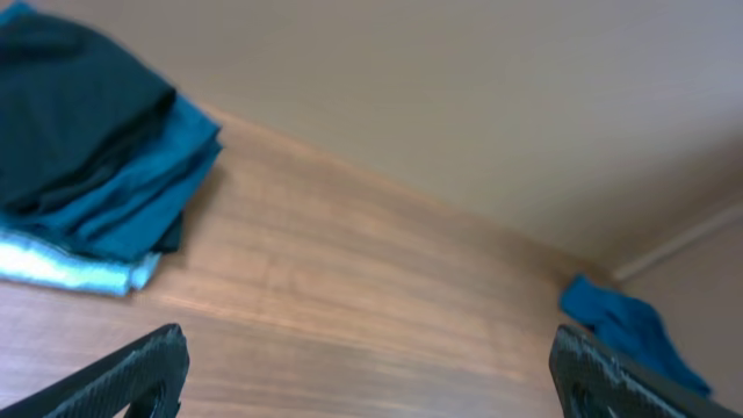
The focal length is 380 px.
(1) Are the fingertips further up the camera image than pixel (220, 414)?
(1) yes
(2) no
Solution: (1) yes
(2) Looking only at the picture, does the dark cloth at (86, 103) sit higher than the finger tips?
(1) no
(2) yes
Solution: (2) yes
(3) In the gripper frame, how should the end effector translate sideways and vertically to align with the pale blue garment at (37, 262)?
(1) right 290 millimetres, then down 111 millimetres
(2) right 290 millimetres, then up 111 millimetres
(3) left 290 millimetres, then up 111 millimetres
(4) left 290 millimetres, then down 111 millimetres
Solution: (4) left 290 millimetres, then down 111 millimetres
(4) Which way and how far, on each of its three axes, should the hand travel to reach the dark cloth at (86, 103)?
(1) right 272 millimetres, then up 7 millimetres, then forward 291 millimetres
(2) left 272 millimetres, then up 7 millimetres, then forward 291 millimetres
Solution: (2) left 272 millimetres, then up 7 millimetres, then forward 291 millimetres
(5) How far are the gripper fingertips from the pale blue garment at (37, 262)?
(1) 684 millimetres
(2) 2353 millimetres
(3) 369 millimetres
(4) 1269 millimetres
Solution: (3) 369 millimetres
